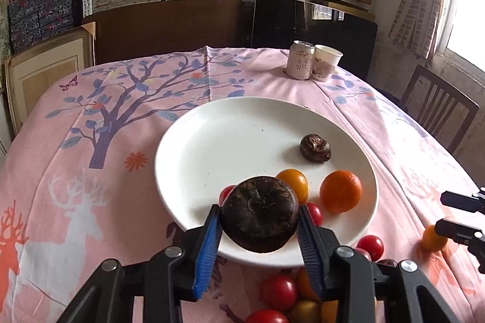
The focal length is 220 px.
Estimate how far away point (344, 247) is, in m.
0.08
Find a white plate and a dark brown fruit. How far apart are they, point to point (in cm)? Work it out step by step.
White plate: pixel (222, 143), depth ~ 28.5 cm
Dark brown fruit: pixel (260, 211), depth ~ 10.8 cm
Difference in the image plane ~ 6.6 cm
Depth difference = 28.5 - 10.8 = 17.7 cm
Total distance = sqrt(difference in the image plane**2 + depth difference**2) = sqrt(6.6**2 + 17.7**2) = 18.9 cm
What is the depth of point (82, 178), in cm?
21.0
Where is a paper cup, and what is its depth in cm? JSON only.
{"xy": [325, 58], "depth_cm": 48.2}
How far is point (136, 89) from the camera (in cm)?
38.5
